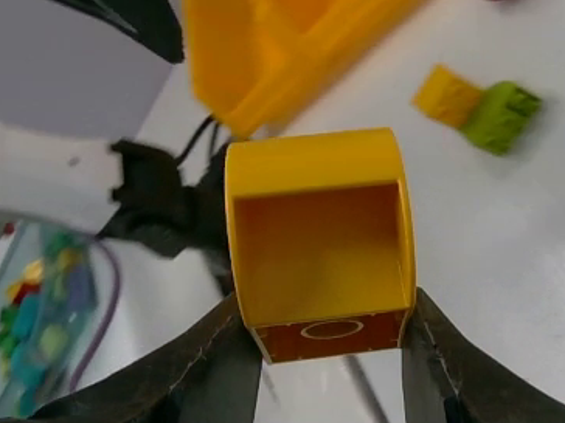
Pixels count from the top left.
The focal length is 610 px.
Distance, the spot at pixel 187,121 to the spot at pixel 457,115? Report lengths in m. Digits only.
0.453
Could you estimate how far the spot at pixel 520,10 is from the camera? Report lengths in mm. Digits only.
405
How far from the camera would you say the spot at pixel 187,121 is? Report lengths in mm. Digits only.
769
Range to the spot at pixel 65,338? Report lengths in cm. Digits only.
91.5
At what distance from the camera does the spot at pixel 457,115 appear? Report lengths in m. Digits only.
0.380
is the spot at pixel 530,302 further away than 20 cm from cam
yes
